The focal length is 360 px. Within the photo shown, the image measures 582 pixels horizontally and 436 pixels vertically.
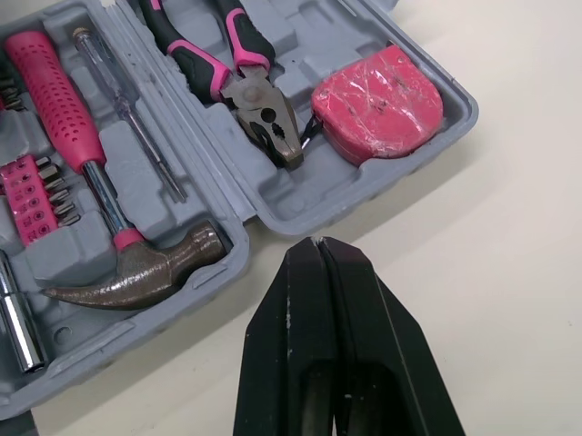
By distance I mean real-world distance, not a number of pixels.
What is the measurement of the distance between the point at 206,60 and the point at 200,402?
0.161m

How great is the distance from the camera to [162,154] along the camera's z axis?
0.551 ft

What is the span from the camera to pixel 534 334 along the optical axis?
0.489 ft

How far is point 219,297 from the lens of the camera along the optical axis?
0.160 meters

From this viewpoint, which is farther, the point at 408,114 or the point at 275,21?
the point at 275,21

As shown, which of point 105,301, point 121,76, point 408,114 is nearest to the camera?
point 105,301

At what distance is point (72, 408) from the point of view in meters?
0.145

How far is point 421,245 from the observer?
6.45 inches

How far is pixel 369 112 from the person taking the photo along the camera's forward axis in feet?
0.543

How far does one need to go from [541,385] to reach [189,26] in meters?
0.252

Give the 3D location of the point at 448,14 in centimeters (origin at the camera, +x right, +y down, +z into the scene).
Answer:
(9.7, -12.8, 21.7)

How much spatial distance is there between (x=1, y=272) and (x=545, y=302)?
237 mm

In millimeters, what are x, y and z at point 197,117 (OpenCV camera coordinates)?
(-45, -49, 169)

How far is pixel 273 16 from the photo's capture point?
0.197 meters

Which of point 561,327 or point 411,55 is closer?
point 561,327

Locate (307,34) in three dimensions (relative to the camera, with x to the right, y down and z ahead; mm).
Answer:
(9, -108, 203)

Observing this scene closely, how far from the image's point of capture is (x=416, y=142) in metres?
0.158

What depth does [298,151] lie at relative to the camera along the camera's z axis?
0.163 metres

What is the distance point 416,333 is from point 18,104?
0.223 metres

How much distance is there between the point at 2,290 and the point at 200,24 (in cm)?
17.1

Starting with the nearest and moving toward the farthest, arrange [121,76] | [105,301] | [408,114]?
[105,301] < [408,114] < [121,76]

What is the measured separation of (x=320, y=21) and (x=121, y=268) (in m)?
0.175

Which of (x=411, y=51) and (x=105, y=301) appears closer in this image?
(x=105, y=301)
